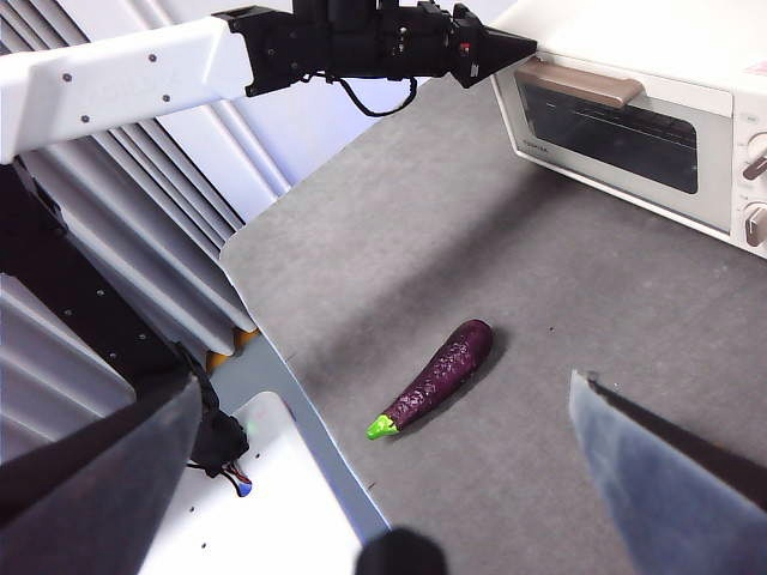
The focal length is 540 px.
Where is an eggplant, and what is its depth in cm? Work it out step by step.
Position in the image: (461, 353)
Endpoints: (391, 433), (488, 324)
Size in pixels = √((488 − 391)² + (433 − 324)²) = 146 px
True size ≈ 15.1 cm
Depth = focal length × true size ÷ size in pixels = 540 × 15.1 ÷ 146 = 55.8 cm
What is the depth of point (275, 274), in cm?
81.6
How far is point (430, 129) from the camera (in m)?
0.887
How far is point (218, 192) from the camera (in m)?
1.576
